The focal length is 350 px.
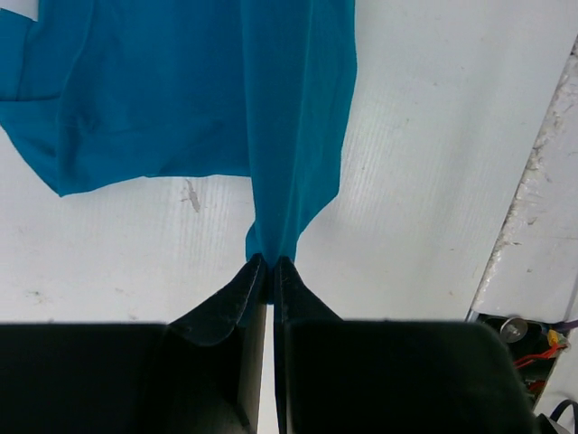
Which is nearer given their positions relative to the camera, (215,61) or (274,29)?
(274,29)

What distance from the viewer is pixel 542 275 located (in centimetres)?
35.2

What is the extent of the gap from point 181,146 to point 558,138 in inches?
12.89

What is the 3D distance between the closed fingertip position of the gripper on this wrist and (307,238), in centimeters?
17.2

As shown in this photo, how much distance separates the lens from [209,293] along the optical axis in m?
0.329

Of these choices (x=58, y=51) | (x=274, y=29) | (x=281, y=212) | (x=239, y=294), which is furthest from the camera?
(x=58, y=51)

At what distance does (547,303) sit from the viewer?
1.192 ft

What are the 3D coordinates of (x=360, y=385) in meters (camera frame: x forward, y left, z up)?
(0.035, -0.007, -0.016)

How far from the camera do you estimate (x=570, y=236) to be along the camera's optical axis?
0.342 metres

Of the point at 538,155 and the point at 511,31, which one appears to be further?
the point at 538,155

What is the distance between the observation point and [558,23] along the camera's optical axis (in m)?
0.282

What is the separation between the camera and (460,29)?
0.277 m

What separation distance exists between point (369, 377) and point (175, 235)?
295 mm

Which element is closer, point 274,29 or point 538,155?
point 274,29

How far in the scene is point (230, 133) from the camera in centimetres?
28.1

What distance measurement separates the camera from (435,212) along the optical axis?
0.323 m

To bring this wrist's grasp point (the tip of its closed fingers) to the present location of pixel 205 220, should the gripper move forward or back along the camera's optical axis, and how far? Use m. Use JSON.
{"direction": "forward", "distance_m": 0.158}

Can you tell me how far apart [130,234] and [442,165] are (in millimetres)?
280

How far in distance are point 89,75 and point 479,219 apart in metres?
0.349

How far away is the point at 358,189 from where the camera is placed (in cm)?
31.0

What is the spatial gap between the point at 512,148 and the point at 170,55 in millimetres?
297

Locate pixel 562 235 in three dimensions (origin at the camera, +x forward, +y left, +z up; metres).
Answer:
(0.341, -0.271, -0.013)

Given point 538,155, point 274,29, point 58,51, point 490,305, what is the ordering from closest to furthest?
1. point 274,29
2. point 58,51
3. point 538,155
4. point 490,305

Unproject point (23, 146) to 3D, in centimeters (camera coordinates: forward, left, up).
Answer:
(27.0, 20.2, 5.9)

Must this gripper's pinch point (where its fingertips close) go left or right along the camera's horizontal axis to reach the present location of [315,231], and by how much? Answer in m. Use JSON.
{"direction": "right", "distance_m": 0.033}

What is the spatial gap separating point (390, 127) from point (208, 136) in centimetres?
15.1

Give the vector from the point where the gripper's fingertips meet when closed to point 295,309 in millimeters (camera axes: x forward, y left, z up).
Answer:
(-60, -8, -5)
